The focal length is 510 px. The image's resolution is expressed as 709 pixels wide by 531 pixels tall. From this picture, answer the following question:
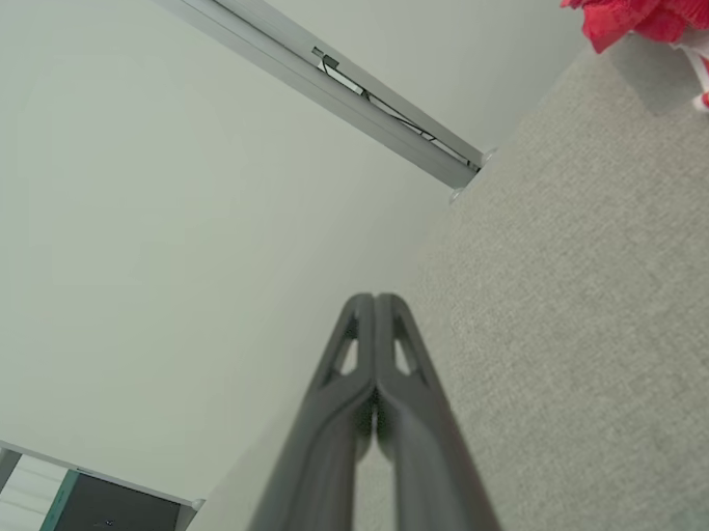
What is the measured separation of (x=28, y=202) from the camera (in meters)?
0.752

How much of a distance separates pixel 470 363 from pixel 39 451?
3.703 feet

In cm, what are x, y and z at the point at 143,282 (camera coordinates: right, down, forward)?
(-33.8, 2.7, 82.9)

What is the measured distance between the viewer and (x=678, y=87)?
0.231m

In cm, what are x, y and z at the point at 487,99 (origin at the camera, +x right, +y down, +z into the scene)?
(17.1, -21.6, 65.0)

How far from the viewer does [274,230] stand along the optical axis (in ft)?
2.516

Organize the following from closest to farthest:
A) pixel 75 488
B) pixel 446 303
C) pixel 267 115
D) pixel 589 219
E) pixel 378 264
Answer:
pixel 589 219 < pixel 446 303 < pixel 267 115 < pixel 378 264 < pixel 75 488

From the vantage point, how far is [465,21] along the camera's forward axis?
23.62 inches

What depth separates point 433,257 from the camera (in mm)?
390

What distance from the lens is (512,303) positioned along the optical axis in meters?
0.260

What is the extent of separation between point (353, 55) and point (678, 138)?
0.480 metres

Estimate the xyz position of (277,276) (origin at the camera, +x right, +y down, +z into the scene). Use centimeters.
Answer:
(-12.3, 1.6, 81.5)

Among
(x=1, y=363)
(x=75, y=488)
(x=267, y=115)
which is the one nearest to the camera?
(x=267, y=115)

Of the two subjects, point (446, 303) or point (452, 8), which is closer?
point (446, 303)

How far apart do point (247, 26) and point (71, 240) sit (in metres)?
0.426

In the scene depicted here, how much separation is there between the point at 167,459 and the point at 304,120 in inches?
31.99

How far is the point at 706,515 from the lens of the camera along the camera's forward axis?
137 mm

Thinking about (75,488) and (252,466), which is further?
(75,488)

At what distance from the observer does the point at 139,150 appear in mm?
703

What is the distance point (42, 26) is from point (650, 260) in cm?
70.7

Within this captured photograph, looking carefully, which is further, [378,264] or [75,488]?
[75,488]

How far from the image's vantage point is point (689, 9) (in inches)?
7.68

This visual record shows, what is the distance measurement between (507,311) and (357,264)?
0.542m
